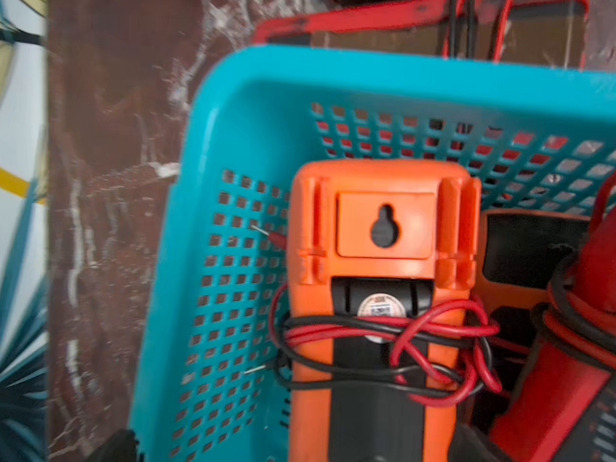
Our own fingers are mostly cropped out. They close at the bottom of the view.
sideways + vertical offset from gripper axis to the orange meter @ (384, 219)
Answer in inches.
right 1.5 and up 1.5
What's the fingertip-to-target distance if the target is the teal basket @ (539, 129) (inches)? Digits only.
5.1
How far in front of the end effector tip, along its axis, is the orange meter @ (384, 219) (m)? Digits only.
0.069
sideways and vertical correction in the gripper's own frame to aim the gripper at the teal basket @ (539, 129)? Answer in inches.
right 3.4 and up 2.9
